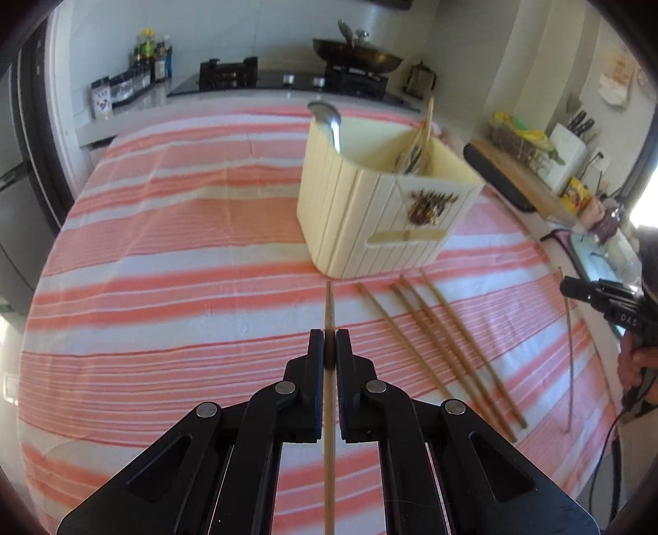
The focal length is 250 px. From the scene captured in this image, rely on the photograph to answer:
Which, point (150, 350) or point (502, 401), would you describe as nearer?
point (150, 350)

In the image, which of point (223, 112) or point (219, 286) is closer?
point (219, 286)

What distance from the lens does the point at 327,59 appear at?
62.2cm

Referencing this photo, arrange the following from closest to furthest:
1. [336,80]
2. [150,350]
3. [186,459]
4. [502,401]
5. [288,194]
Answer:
[186,459]
[150,350]
[502,401]
[288,194]
[336,80]

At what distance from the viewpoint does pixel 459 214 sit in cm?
22.9

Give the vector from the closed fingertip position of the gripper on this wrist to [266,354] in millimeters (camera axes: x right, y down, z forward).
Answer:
(-49, 33, 66)

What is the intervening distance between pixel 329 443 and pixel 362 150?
0.287 meters

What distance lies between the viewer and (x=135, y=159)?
33.6cm

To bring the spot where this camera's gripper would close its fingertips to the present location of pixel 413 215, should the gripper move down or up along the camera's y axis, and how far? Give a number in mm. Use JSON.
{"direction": "up", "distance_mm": 84}

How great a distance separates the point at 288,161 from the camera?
38.2cm

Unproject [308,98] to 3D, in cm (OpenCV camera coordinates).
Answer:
(-4.3, -41.6, 50.5)

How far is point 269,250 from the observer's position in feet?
0.864

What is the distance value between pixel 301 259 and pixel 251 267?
0.052 metres

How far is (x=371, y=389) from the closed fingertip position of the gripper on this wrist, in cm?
6.0

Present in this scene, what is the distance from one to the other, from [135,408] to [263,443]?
0.177 meters

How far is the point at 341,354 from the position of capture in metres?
0.094

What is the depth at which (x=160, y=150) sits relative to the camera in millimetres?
360

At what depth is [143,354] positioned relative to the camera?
0.552ft

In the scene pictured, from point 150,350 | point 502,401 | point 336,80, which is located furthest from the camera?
point 336,80

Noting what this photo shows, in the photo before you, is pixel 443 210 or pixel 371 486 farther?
pixel 443 210

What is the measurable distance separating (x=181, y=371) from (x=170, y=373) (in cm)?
1.1

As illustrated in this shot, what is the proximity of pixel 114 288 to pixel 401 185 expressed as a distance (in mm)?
285

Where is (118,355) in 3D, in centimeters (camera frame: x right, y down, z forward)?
(-18.3, 7.3, 15.9)

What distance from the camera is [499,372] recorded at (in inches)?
8.71

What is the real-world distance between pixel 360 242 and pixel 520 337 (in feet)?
0.848

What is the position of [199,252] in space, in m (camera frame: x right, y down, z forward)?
(-0.134, -0.021, 0.242)

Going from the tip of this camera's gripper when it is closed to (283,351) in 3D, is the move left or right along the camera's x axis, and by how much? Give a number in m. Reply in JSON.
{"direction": "left", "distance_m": 0.036}
